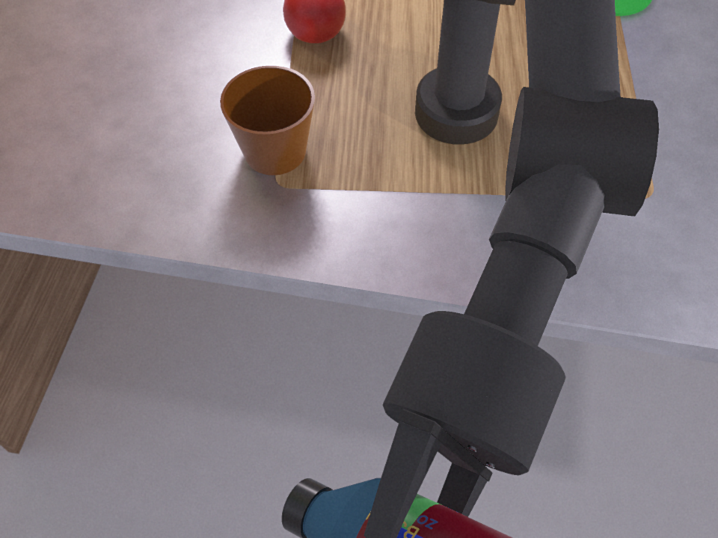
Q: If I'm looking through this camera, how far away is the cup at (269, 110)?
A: Looks like 0.805 m.
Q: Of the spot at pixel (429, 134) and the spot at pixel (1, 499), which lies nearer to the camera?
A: The spot at pixel (429, 134) is closest.
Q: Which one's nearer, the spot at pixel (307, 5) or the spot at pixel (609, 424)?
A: The spot at pixel (307, 5), it seems.
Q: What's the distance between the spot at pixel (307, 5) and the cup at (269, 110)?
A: About 0.131 m apart.
